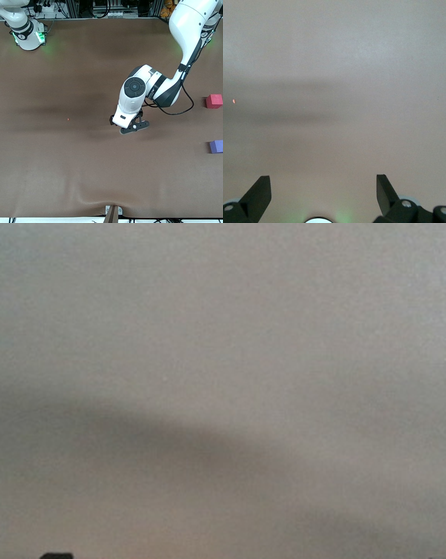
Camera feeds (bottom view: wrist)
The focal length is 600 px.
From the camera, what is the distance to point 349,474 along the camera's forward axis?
26.3 cm

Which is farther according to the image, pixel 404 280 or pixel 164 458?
pixel 164 458

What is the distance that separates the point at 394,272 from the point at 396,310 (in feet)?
0.05

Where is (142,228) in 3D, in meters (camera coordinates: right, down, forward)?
(-0.033, -0.067, 0.249)

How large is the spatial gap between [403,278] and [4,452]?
0.617 feet

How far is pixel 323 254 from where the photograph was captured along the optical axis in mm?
246

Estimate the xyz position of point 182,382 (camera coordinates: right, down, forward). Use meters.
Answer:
(-0.017, -0.004, 0.260)

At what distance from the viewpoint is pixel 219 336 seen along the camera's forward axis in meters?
0.26

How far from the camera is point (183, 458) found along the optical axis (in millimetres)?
266

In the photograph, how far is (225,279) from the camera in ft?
0.82

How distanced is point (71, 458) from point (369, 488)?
0.13 meters

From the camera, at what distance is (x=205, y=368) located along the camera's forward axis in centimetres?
25.8

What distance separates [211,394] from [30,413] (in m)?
0.08

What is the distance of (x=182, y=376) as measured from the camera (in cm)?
26.0

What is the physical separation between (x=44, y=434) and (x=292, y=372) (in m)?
0.11

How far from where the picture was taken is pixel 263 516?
0.27 metres

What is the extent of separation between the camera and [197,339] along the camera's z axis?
0.26m

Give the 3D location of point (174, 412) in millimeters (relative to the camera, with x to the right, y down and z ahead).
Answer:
(-20, 9, 263)

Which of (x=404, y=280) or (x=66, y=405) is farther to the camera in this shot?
(x=66, y=405)

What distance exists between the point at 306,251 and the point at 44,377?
124mm
